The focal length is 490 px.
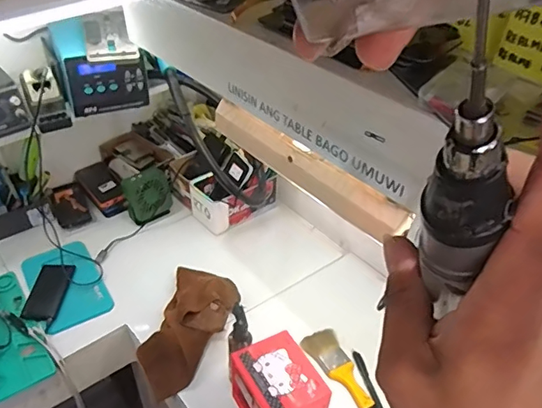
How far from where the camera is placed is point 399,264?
0.24 meters

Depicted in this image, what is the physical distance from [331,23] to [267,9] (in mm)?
484

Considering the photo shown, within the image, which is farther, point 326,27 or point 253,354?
point 253,354

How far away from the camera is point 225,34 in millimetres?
901

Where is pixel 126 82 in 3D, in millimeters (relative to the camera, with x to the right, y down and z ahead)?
(-269, -218, 902)

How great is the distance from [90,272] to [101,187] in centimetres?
25.5

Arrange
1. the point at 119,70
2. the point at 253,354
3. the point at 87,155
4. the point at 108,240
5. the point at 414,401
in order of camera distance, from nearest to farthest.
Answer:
the point at 414,401
the point at 253,354
the point at 119,70
the point at 108,240
the point at 87,155

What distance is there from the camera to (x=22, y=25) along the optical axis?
0.91 meters

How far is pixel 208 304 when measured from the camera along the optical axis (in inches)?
33.64

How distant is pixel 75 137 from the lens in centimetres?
114.5

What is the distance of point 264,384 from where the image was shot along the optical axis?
66.1 cm

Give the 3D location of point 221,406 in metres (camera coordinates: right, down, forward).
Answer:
(-0.081, 0.327, 0.747)

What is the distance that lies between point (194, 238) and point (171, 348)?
32.9 cm

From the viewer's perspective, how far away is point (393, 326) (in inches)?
8.93

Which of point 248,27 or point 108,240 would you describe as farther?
point 108,240

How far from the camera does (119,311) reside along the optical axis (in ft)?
2.94

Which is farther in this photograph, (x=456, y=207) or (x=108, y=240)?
(x=108, y=240)

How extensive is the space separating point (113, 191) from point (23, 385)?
502 millimetres

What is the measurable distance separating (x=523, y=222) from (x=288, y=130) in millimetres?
414

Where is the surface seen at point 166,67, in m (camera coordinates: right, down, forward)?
(-0.194, -0.243, 0.903)

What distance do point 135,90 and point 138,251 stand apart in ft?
1.07

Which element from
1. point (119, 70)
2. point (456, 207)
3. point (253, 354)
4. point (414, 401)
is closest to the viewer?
point (456, 207)

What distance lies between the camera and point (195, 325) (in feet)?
2.70
